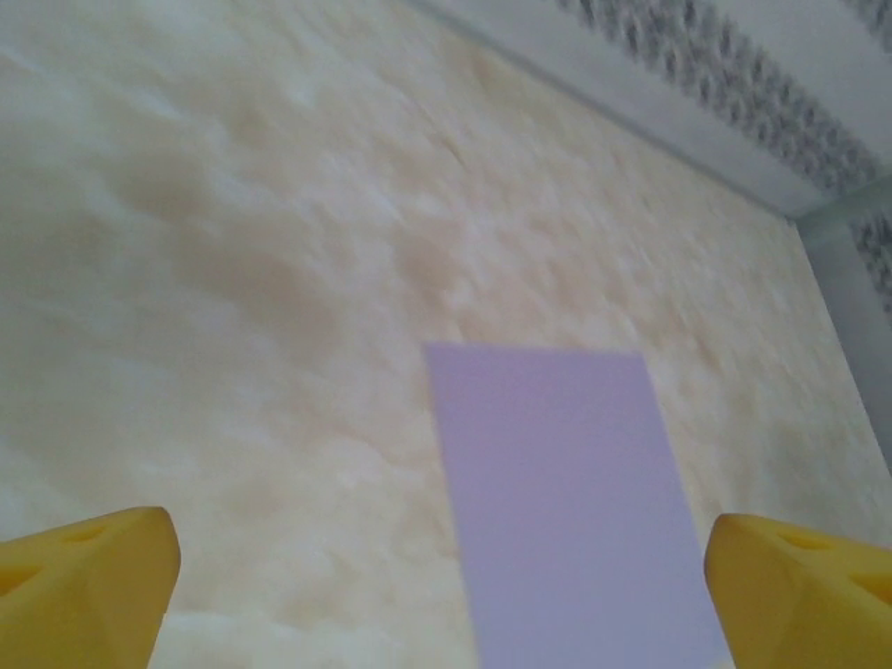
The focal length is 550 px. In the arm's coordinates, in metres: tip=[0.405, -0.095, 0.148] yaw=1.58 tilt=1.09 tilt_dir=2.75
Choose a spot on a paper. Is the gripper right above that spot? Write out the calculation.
Paper: pixel (573, 502)
Spot straight below the gripper: (211, 584)
Offset right in the picture ≈ 0.184 m
Offset up in the picture ≈ 0.052 m
Picture right, in the arm's axes = (cos(yaw), sin(yaw)) = (cos(1.58), sin(1.58)) = (-0.009, 1.000)
Picture up, in the arm's axes = (-sin(yaw), cos(yaw)) = (-1.000, -0.009)
Move = offset right × picture right + offset up × picture up = 0.184 × (-0.009, 1.000) + 0.052 × (-1.000, -0.009) = (-0.054, 0.184) m
New position = tip + move = (0.405, -0.095) + (-0.054, 0.184) = (0.351, 0.089) m
Distance to move = √((-0.054)² + 0.184²) = 0.192 m
Lined up (within 0.02 m)? 0.192 ≥ 0.02, so no
